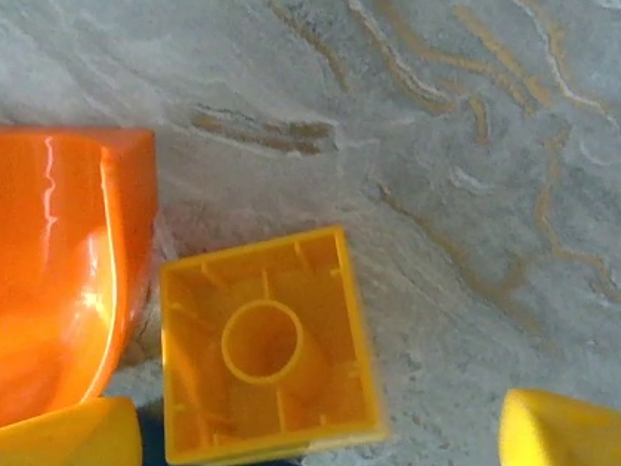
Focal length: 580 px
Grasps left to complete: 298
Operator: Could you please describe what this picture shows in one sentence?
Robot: A yellow square toy brick lies with its hollow underside facing up beside a glossy curved orange piece on a grey, marble-patterned surface, with yellow gripper tips at the bottom edge.
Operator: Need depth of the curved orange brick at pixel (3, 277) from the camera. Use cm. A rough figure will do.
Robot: 10 cm
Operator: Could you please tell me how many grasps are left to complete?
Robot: There are 298 grasps left to complete.
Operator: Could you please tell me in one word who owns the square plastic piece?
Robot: Unknown
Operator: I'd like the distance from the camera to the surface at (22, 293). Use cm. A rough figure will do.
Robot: 10 cm
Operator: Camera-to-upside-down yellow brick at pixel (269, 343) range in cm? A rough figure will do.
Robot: 10 cm
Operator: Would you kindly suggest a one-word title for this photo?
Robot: Bricks
